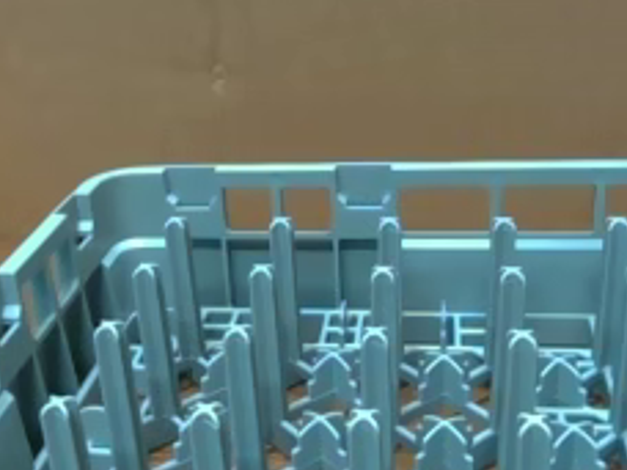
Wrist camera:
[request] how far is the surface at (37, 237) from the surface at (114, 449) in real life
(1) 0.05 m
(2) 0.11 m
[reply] (2)
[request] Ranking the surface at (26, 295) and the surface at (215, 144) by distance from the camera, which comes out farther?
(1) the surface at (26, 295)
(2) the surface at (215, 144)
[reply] (2)
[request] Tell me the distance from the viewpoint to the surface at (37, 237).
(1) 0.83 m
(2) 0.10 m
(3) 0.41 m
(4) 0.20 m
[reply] (3)
